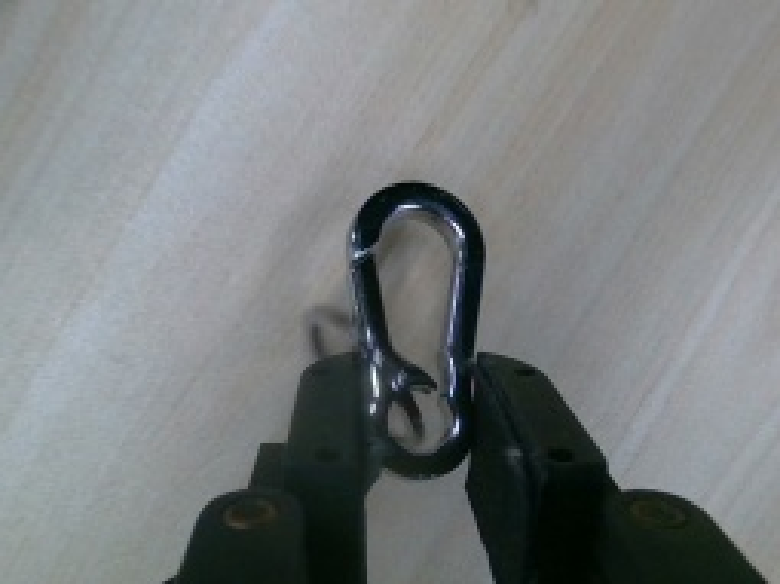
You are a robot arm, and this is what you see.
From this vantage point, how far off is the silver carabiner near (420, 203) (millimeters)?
100 millimeters
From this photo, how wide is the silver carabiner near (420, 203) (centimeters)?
2.0 centimeters
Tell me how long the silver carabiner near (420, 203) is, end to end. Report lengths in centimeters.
4.6 centimeters
